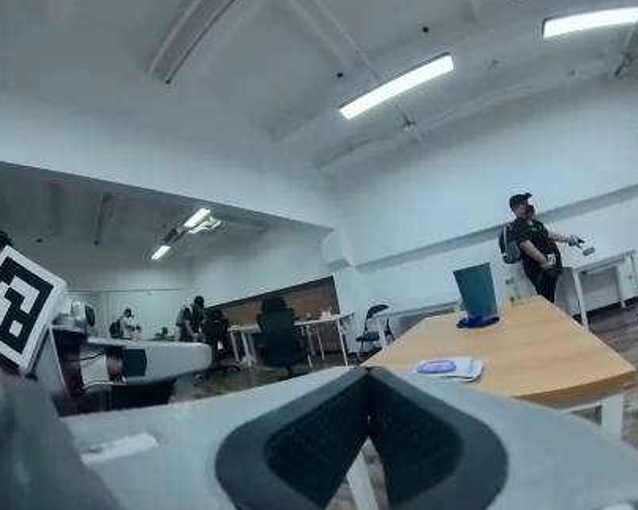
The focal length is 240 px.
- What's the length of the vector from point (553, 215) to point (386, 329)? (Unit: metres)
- 2.69 m.
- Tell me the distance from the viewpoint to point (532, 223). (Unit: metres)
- 1.80 m.
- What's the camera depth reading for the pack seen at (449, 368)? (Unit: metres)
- 0.51 m.
